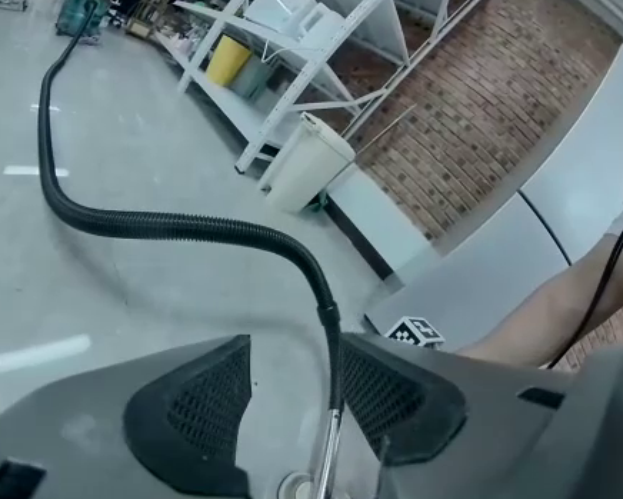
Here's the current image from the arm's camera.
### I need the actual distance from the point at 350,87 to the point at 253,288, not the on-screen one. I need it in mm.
Estimated: 1419 millimeters.

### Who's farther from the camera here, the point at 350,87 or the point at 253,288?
The point at 350,87 lies farther out.

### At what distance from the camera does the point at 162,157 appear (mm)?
About 602 millimeters from the camera.

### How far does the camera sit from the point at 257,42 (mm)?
It's about 923 millimeters away.

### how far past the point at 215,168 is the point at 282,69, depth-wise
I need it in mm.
Around 632 millimeters deeper.

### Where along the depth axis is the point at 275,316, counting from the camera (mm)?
Close to 537 millimeters.

